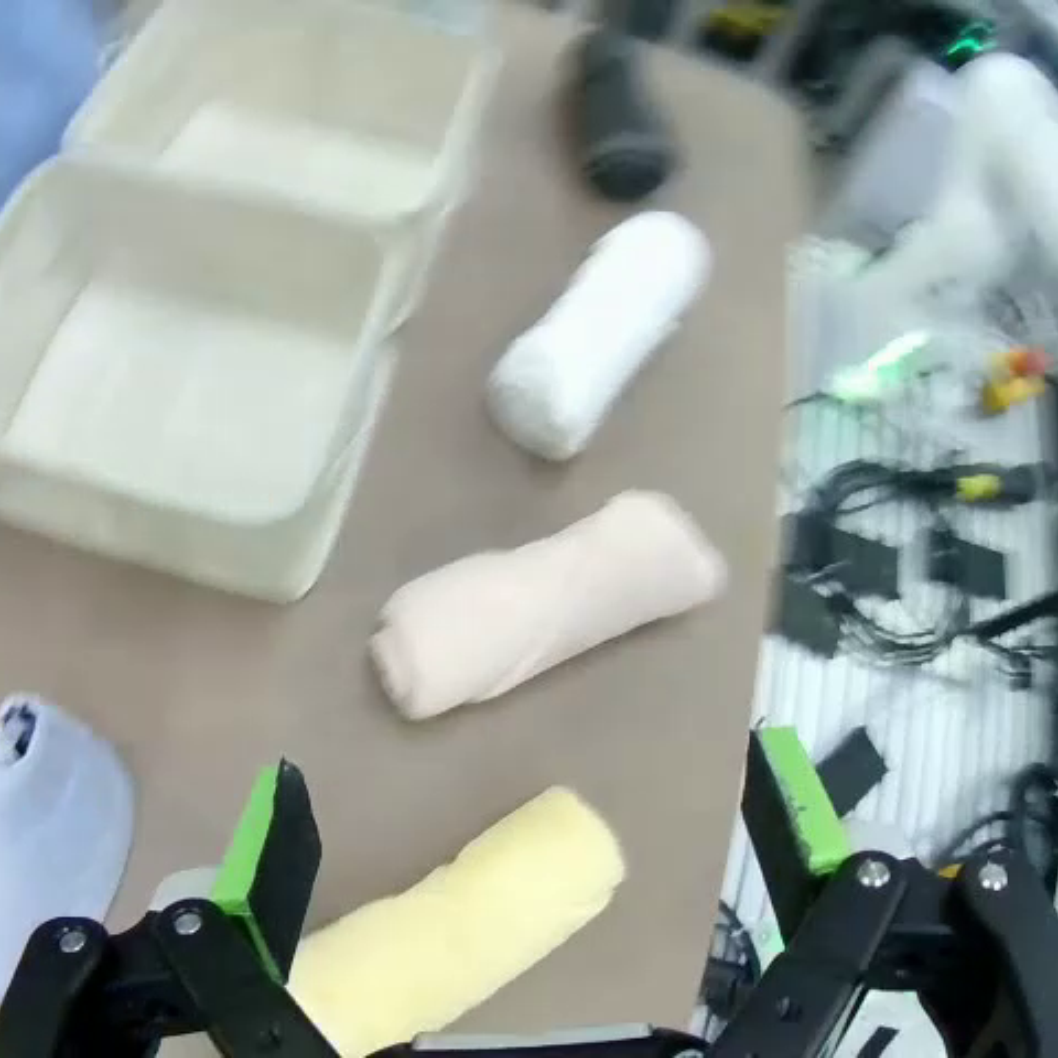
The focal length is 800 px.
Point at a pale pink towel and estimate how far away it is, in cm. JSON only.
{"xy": [477, 627], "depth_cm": 47.8}
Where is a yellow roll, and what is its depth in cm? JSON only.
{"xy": [417, 957], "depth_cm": 41.4}
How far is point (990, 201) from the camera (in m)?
0.615
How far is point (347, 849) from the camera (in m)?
0.494
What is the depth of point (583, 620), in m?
0.503
